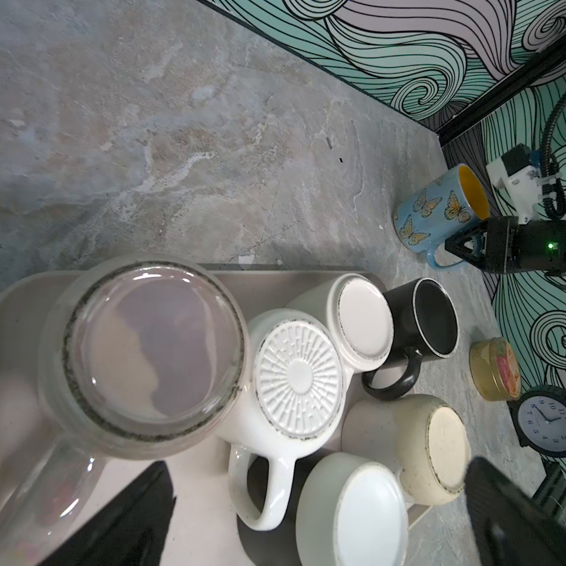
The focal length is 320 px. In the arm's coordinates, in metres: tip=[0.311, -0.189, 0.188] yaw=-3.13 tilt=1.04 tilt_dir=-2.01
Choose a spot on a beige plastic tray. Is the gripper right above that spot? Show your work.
Beige plastic tray: pixel (13, 313)
Going straight down, the gripper lands at: (160, 458)
Error right in the picture ≈ -0.100 m
Error up in the picture ≈ 0.077 m
Picture right, in the arm's axes = (cos(yaw), sin(yaw)) = (cos(-3.13), sin(-3.13)) = (-1.000, -0.012)
Picture up, in the arm's axes = (-sin(yaw), cos(yaw)) = (0.012, -1.000)
Move = error right × picture right + error up × picture up = -0.100 × (-1.000, -0.012) + 0.077 × (0.012, -1.000) = (0.101, -0.076) m
New position = tip + move = (0.311, -0.189) + (0.101, -0.076) = (0.412, -0.265) m
Distance to move = √(0.101² + (-0.076)²) = 0.126 m
Lined up (within 0.02 m)? 0.126 ≥ 0.02, so no
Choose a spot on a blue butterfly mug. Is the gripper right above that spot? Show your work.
Blue butterfly mug: pixel (434, 215)
Going straight down, the gripper lands at: (160, 458)
Error right in the picture ≈ 0.299 m
Error up in the picture ≈ 0.287 m
Picture right, in the arm's axes = (cos(yaw), sin(yaw)) = (cos(-3.13), sin(-3.13)) = (-1.000, -0.012)
Picture up, in the arm's axes = (-sin(yaw), cos(yaw)) = (0.012, -1.000)
Move = error right × picture right + error up × picture up = 0.299 × (-1.000, -0.012) + 0.287 × (0.012, -1.000) = (-0.296, -0.291) m
New position = tip + move = (0.311, -0.189) + (-0.296, -0.291) = (0.015, -0.480) m
Distance to move = √((-0.296)² + (-0.291)²) = 0.415 m
Lined up (within 0.02 m)? 0.415 ≥ 0.02, so no
